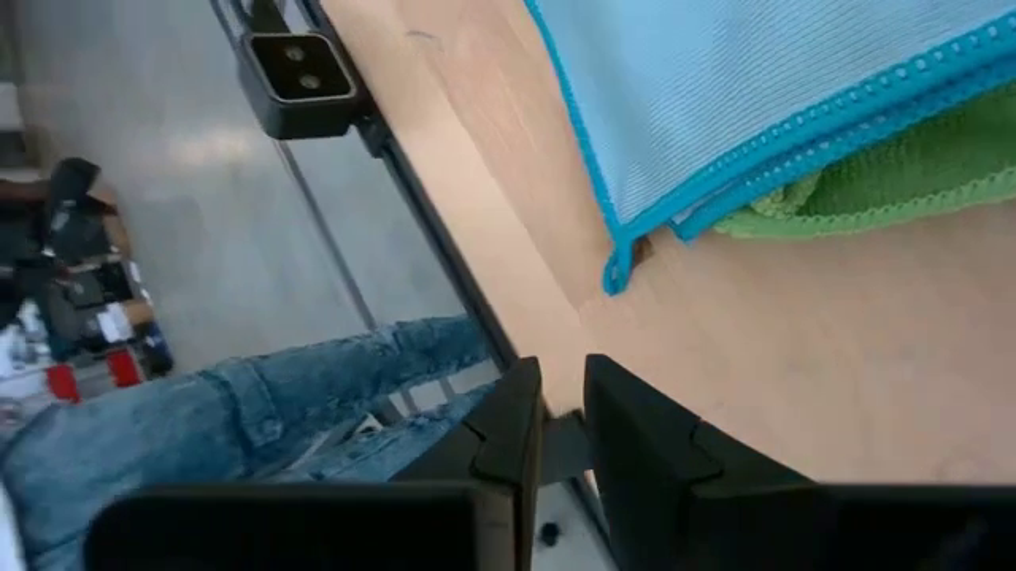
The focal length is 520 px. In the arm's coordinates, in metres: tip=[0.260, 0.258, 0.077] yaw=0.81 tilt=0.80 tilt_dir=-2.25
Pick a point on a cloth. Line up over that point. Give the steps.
Cloth: at (940, 168)
Spot straight below the gripper: (734, 275)
Offset right in the image ~ 0.043 m
Offset up in the image ~ 0.041 m
Image right, in the arm's axes = (cos(yaw), sin(yaw)) = (cos(0.81), sin(0.81)) = (0.689, 0.724)
Image up, in the arm's axes = (-sin(yaw), cos(yaw)) = (-0.724, 0.689)
Move = offset right * image right + offset up * image up = 0.043 * (0.689, 0.724) + 0.041 * (-0.724, 0.689) = (0.000, 0.059) m
Target = tip + move = (0.260, 0.258) + (0.000, 0.059) = (0.260, 0.317) m
Length of the move = sqrt(0.000**2 + 0.059**2) = 0.059 m
Lined up to begin with (within 0.02 m)? 0.059 >= 0.02, so no
